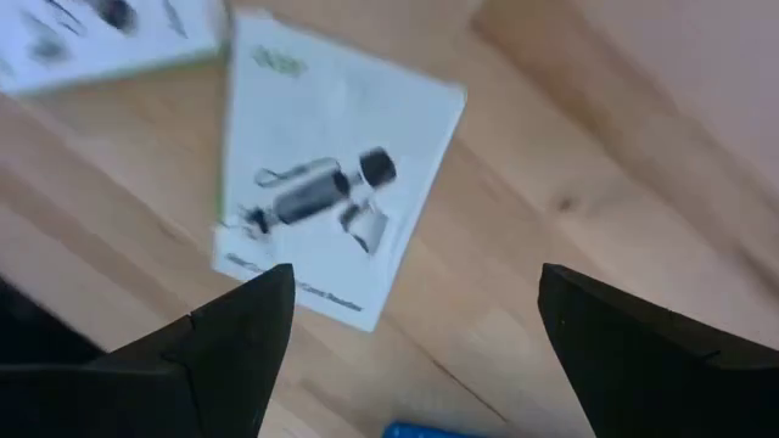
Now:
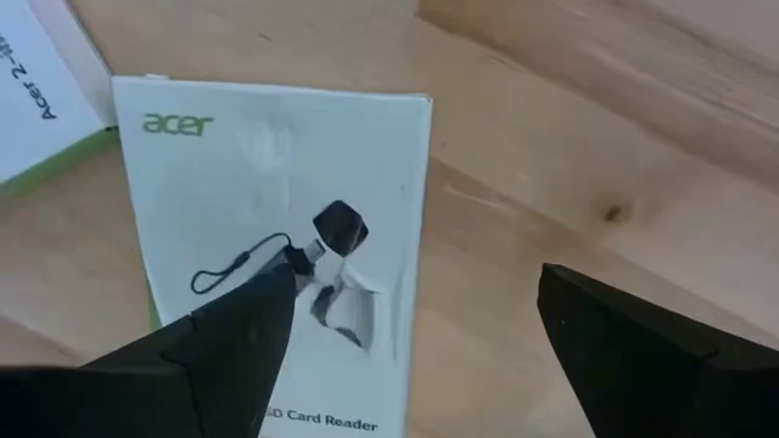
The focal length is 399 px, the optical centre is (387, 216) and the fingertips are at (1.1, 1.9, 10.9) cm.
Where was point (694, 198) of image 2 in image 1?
[624, 210]
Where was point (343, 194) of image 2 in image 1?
[384, 142]
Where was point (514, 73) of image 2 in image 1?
[527, 91]
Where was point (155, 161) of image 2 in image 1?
[258, 85]
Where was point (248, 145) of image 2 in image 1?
[324, 92]
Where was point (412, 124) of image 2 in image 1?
[446, 109]
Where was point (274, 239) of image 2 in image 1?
[327, 161]
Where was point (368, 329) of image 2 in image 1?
[376, 241]
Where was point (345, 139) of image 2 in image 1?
[396, 108]
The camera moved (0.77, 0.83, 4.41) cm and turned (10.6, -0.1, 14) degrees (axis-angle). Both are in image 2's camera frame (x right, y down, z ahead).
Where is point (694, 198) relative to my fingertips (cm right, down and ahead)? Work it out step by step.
Same point in image 1: (624, 210)
Lens distortion: small
Corrected for the turn = (624, 210) rotated by (-10.6, 0.1, -14) degrees = (626, 226)
Disparity in x = 626 - 694 = -68 px
Pixels from centre = 626 - 387 = 239 px
Depth = (focal length × move right - pixels from centre × move ahead) / disparity = (399 × 0.77 - 239 × 4.41) / (-68) = (307.23 - 1053.99) / (-68) = -746.76 / (-68) = 11.0 cm
Right of the camera = (x - centre x) × depth / focal length = (694 - 387) × 11.0 / 399 = 8.5 cm
Down from the camera = (y - centre y) × depth / focal length = (198 - 216) × 11.0 / 399 = -0.5 cm
Offset = (right, down, depth) - fingertips = (8.5, -0.5, 11.0) - (1.1, 1.9, 10.9) = (7.4, -2.4, 0.1) cm
Is that point where the fingertips would close? no
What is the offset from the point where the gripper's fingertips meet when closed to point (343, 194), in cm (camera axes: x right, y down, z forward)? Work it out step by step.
Same point in image 1: (384, 142)
Lens distortion: small
Corrected for the turn = (384, 142) rotated by (-10.6, 0.1, -14) degrees = (376, 219)
Disparity in x = 376 - 343 = 33 px
Pixels from centre = 376 - 387 = -11 px
Depth = (focal length × move right - pixels from centre × move ahead) / disparity = (399 × 0.77 - (-11) × 4.41) / 33 = (307.23 - (-48.51)) / 33 = 355.74 / 33 = 10.8 cm
Right of the camera = (x - centre x) × depth / focal length = (343 - 387) × 10.8 / 399 = -1.2 cm
Down from the camera = (y - centre y) × depth / focal length = (194 - 216) × 10.8 / 399 = -0.6 cm
Offset = (right, down, depth) - fingertips = (-1.2, -0.6, 10.8) - (1.1, 1.9, 10.9) = (-2.3, -2.5, -0.1) cm
Is that point where the fingertips would close? no
